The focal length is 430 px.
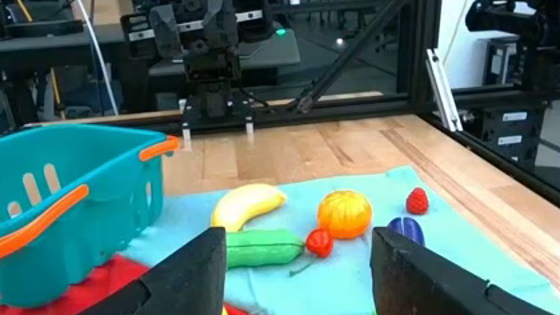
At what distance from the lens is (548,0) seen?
0.720 metres

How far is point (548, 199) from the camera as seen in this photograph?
47.9 centimetres

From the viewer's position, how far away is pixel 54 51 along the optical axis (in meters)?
0.992

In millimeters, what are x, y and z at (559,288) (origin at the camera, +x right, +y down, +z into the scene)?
(216, 102, 337)

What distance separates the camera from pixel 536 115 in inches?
31.36

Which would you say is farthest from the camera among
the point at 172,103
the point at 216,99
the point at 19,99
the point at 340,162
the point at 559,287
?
the point at 19,99

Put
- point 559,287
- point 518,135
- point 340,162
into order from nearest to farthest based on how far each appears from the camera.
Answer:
point 559,287, point 340,162, point 518,135

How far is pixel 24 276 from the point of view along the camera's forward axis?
1.011 feet

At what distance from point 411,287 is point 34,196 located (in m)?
0.470

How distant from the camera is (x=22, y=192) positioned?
43.9 cm

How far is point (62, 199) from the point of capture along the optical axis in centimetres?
30.7

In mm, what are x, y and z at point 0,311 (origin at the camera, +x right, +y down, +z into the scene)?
(-222, 123, 328)

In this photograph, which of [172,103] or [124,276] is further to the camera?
[172,103]

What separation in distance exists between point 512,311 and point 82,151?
1.604 ft

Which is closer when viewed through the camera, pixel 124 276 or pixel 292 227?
pixel 124 276

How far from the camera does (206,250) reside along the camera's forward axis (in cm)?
8.6

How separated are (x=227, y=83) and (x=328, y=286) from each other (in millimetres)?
458

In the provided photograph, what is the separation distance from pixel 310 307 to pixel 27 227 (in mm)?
208

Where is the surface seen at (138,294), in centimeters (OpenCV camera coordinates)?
(-2.3, 2.2, 6.7)

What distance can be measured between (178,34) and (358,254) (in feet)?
1.128

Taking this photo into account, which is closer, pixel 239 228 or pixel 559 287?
pixel 559 287

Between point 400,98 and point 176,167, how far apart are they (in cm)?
43.1

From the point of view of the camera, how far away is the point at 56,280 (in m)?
0.333
